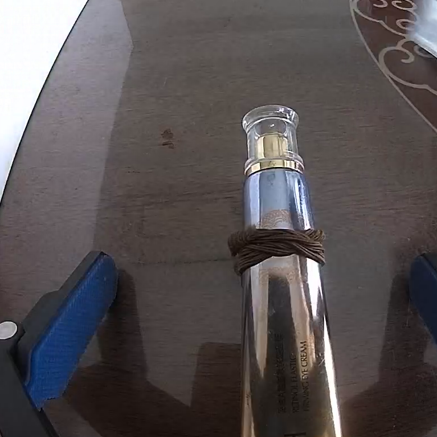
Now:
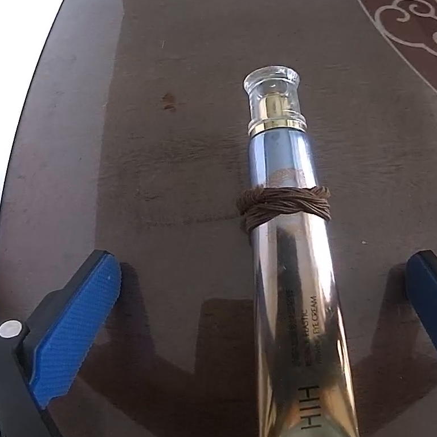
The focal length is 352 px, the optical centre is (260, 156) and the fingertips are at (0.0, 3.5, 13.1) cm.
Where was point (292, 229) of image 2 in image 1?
[284, 272]
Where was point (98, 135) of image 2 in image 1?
[95, 166]
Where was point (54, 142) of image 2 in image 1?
[53, 170]
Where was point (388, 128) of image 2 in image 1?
[388, 171]
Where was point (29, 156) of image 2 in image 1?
[27, 182]
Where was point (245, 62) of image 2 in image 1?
[246, 101]
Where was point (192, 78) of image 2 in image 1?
[193, 115]
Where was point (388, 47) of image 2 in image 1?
[391, 88]
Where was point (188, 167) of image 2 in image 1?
[183, 203]
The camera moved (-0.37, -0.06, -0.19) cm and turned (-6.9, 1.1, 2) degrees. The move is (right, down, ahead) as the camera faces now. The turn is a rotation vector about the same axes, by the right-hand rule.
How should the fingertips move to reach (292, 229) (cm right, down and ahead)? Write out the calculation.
In image 1: (284, 272)
Lens distortion: small
With the camera's turn undone = (284, 272) rotated by (6.9, -1.1, -2) degrees = (280, 226)
Parallax in x = 280 - 292 = -12 px
Pixels from centre = 280 - 260 = 20 px
Depth = (focal length * move right - pixels from centre * move ahead) / parallax = (352 * (-0.37) - 20 * (-0.19)) / (-12) = (-130.24 - (-3.8)) / (-12) = -126.44 / (-12) = 10.5 cm
Right of the camera = (x - centre x) * depth / focal length = (292 - 260) * 10.5 / 352 = 1.0 cm
Down from the camera = (y - centre y) * depth / focal length = (229 - 156) * 10.5 / 352 = 2.2 cm
Offset = (right, down, depth) - fingertips = (1.0, 2.2, 10.5) - (0.0, 3.5, 13.1) = (1.0, -1.3, -2.6) cm
Would the fingertips close on that exact spot? no
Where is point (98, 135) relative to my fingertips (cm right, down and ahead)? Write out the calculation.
In image 1: (95, 166)
Lens distortion: significant, but it mostly cancels in the depth
With the camera's turn undone = (95, 166) rotated by (6.9, -1.1, -2) degrees = (86, 129)
Parallax in x = 86 - 98 = -12 px
Pixels from centre = 86 - 260 = -174 px
Depth = (focal length * move right - pixels from centre * move ahead) / parallax = (352 * (-0.37) - (-174) * (-0.19)) / (-12) = (-130.24 - 33.06) / (-12) = -163.3 / (-12) = 13.6 cm
Right of the camera ≈ -6.8 cm
Down from the camera ≈ -0.9 cm
Offset = (right, down, depth) - fingertips = (-6.8, -0.9, 13.6) - (0.0, 3.5, 13.1) = (-6.8, -4.4, 0.5) cm
Would the fingertips close on that exact spot? no
